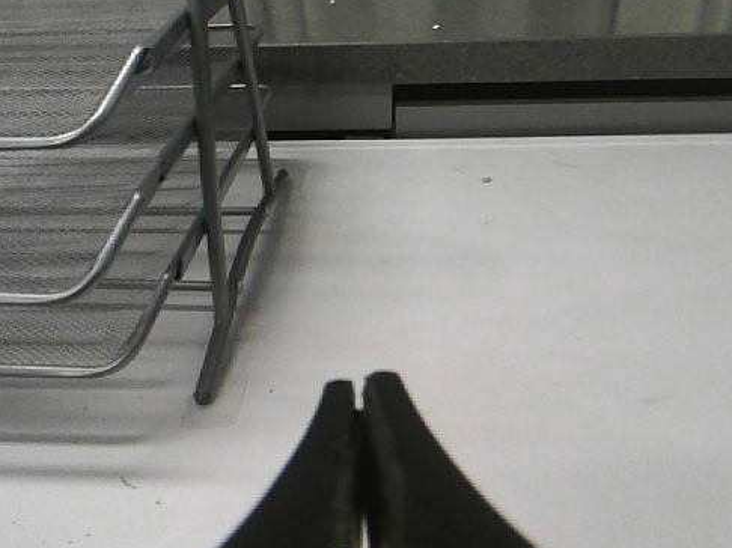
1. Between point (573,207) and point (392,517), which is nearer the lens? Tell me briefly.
Of the two, point (392,517) and point (573,207), the one nearest the camera is point (392,517).
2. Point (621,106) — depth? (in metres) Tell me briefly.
Relative to the camera, point (621,106) sits at a depth of 0.668 metres.
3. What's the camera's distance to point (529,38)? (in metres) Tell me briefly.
From where the picture was taken, point (529,38) is about 0.636 metres away.
